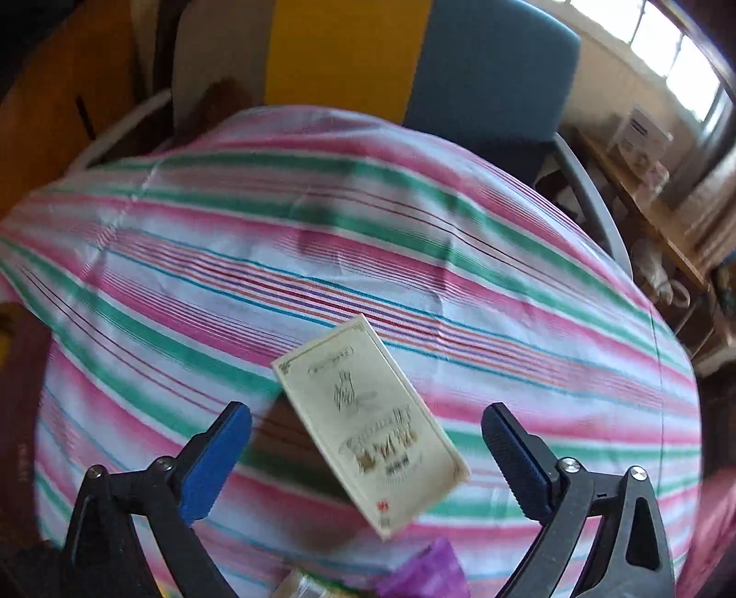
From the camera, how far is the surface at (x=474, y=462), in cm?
15 cm.
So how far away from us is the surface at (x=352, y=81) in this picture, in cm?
48 cm.
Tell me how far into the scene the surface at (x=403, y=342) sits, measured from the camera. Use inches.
7 in.
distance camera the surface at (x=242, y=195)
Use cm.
22 cm.
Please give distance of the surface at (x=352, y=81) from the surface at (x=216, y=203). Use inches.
21 in.
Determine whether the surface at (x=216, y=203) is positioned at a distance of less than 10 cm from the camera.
No.
